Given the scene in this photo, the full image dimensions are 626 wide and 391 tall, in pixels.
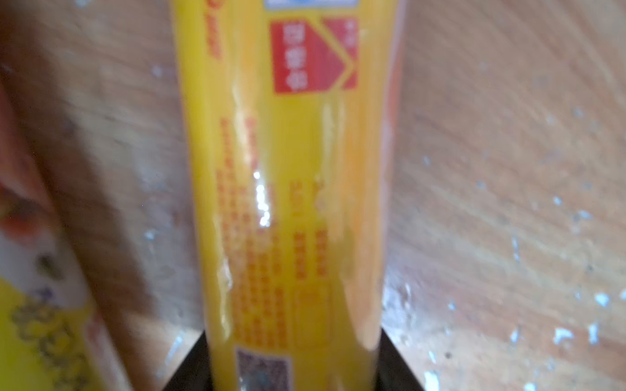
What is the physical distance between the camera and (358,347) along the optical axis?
2.60 inches

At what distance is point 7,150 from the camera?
5.8 cm

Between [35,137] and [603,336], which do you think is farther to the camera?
[603,336]

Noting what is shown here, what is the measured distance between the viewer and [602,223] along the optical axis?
10.1 centimetres

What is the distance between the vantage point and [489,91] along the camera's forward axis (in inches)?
3.23

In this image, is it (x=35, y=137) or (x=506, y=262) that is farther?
(x=506, y=262)

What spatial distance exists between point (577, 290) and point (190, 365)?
0.12 metres

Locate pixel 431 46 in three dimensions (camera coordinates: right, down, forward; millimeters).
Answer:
(30, -35, 76)

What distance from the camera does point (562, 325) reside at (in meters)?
0.12

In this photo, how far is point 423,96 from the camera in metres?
0.08

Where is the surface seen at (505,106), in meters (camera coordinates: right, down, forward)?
(0.051, -0.023, 0.084)

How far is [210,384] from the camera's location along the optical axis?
0.07m

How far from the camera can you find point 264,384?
0.06 m

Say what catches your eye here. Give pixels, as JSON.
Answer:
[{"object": "yellow roll", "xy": [260, 193]}]

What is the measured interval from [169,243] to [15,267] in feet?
0.12

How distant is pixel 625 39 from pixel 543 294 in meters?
0.07

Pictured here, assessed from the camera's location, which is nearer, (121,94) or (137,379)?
(121,94)

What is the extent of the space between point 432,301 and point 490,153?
48 millimetres
